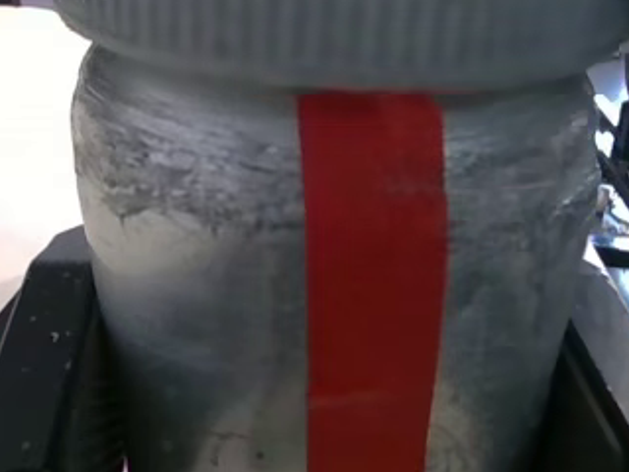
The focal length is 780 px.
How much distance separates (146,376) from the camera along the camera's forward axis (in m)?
0.07

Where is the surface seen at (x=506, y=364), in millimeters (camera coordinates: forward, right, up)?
(65, 15, -10)

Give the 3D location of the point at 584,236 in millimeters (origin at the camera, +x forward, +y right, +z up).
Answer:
(66, 22, 0)

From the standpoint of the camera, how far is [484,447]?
0.224ft

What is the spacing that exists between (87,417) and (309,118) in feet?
0.10

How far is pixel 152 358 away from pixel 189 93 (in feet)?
0.08

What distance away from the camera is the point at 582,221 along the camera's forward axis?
0.07m

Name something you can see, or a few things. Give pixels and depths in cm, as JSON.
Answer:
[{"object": "jar", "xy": [329, 368], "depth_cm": 6.2}]

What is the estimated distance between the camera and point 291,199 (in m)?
0.06

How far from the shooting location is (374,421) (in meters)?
0.06

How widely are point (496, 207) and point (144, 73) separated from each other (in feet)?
0.09

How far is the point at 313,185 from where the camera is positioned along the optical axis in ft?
0.18

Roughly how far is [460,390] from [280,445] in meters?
0.01

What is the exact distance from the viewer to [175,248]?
0.195 ft

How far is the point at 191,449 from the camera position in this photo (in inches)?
2.70
